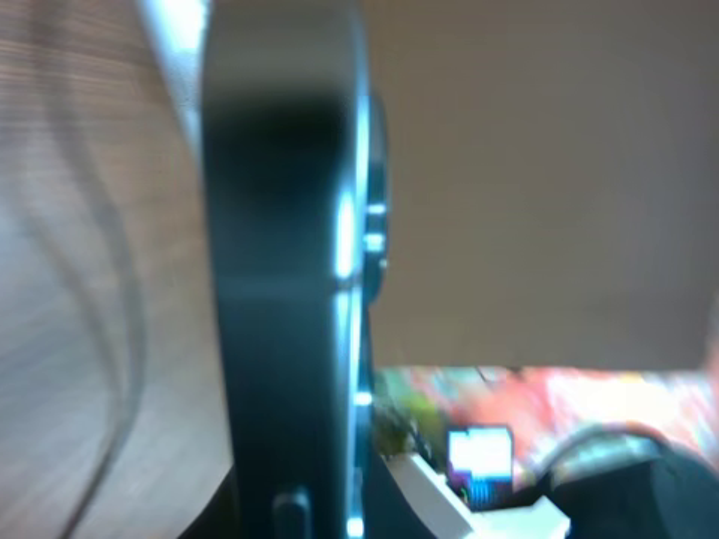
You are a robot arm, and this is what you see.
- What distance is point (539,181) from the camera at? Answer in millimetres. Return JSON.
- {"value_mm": 843}
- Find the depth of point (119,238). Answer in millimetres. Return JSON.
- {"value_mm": 321}
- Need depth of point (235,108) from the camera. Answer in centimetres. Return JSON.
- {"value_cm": 4.2}
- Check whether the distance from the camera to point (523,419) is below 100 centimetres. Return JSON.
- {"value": false}
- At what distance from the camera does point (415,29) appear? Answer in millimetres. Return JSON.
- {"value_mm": 783}
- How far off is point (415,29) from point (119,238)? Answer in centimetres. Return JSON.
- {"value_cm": 63.9}
